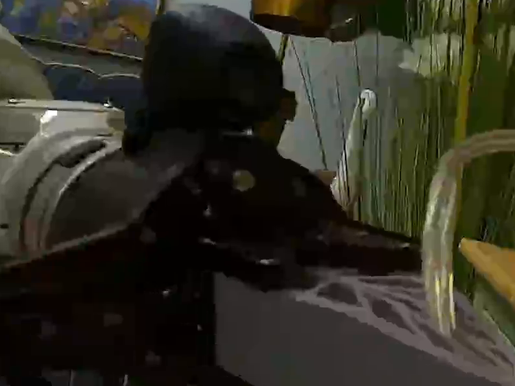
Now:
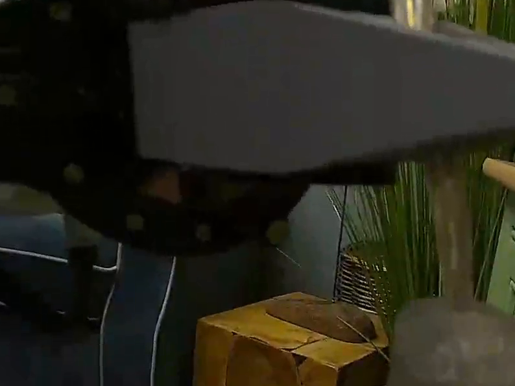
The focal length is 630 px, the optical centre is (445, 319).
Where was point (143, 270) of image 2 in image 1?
hidden
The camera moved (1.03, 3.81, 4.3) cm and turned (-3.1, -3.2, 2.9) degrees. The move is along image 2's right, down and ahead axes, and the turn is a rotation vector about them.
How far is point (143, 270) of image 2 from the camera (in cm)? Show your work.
In image 1: hidden, so can't triangulate
Estimated depth ≈ 121.5 cm
